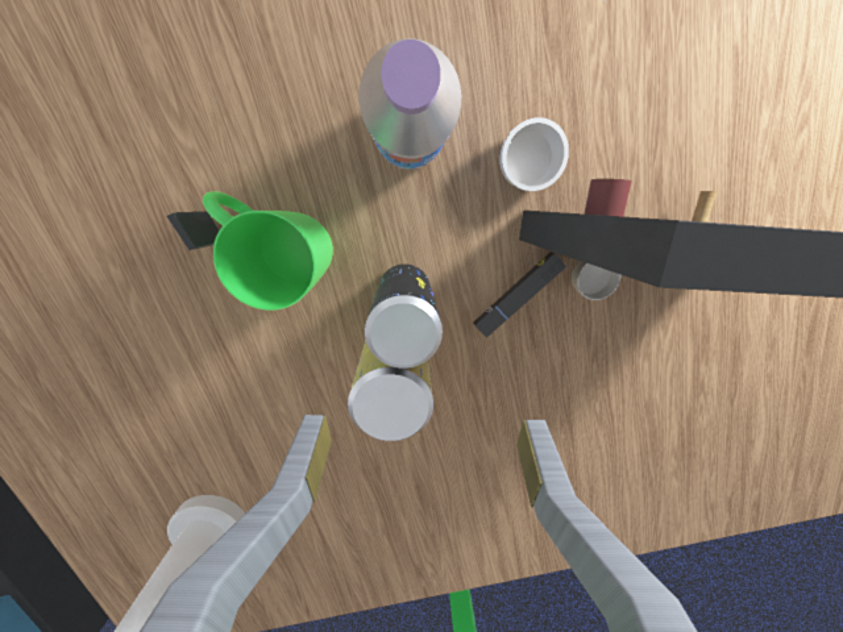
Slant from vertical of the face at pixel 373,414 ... 90°
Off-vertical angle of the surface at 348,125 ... 90°
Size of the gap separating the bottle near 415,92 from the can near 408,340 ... 0.088 m
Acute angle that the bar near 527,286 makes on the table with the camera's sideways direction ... 45°
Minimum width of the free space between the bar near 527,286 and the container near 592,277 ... 0.012 m
